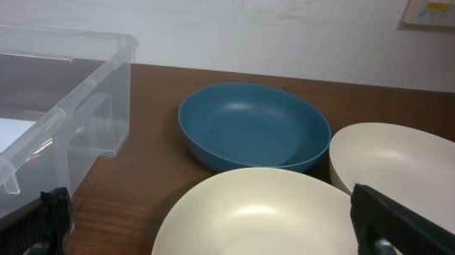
Q: lateral offset of the container at <32, 101> from the end effector's fingertips. In inches, please. Round it.
=> left by 10
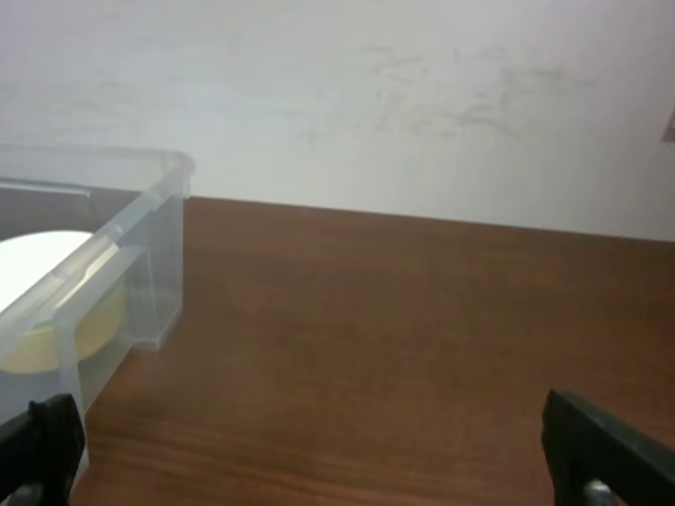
Q: lateral offset of the container at <6, 190> from the end effector's fingertips. In inches, please. Round it.
=> left by 10
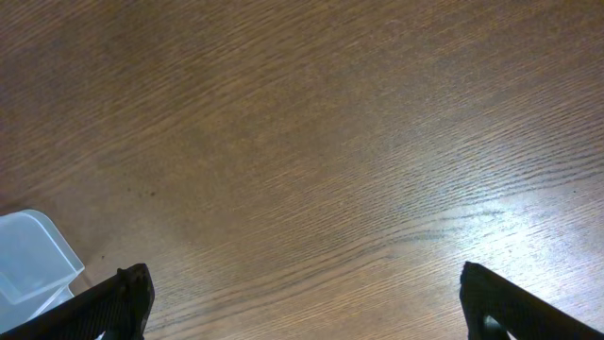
Q: lateral offset of the container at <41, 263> from the end effector's fingertips. In inches, please. Round it.
=> left by 9
